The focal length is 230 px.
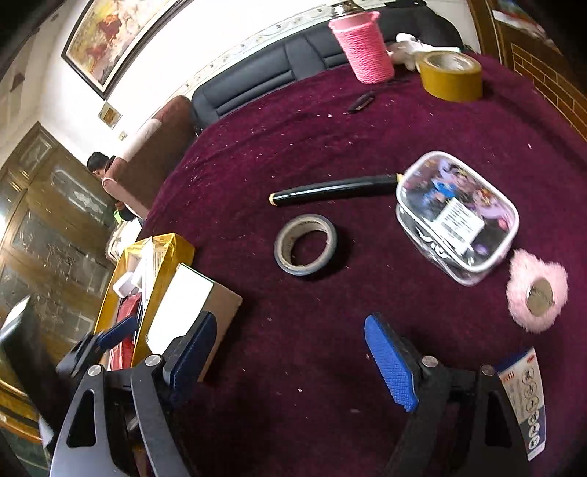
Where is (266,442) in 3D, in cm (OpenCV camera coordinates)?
(-1.9, 15.4, 13.4)

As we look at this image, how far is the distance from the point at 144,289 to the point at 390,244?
0.317m

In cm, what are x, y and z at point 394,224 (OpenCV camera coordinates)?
(8.9, -2.4, 17.5)

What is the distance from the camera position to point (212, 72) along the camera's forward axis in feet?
3.973

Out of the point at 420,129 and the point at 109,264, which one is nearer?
the point at 420,129

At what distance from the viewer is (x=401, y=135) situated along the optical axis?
0.715 feet

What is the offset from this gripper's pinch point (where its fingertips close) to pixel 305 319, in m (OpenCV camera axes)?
(0.011, 0.017, 0.047)

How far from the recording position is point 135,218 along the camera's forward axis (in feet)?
4.958

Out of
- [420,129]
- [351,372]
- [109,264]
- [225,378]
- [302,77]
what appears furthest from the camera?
[109,264]

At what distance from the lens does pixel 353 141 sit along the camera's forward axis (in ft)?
0.822

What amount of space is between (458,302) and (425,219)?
0.063 meters

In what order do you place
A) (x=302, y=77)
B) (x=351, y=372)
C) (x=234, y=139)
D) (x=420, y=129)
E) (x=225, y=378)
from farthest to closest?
(x=302, y=77) > (x=234, y=139) > (x=420, y=129) > (x=225, y=378) > (x=351, y=372)

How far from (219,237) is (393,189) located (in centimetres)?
21.5

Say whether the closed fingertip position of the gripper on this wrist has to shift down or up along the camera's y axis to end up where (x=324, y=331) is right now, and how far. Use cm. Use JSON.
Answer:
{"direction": "down", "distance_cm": 2.3}

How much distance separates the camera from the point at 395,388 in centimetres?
7.0

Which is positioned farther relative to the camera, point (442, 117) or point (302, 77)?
point (302, 77)

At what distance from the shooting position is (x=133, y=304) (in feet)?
0.954

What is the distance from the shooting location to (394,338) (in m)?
0.084

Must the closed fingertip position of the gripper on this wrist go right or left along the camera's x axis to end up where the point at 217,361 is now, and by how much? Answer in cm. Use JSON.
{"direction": "left", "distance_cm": 7.2}

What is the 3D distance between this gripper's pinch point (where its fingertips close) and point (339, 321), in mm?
50

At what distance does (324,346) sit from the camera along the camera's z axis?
6.19 inches

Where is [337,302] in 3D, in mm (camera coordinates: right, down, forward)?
(37, 38, 170)

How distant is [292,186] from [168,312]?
19.8 centimetres

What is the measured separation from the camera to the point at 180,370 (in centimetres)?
7.0

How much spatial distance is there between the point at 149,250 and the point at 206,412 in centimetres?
24.9

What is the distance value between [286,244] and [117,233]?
2.561 metres

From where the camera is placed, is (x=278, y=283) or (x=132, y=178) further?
(x=132, y=178)
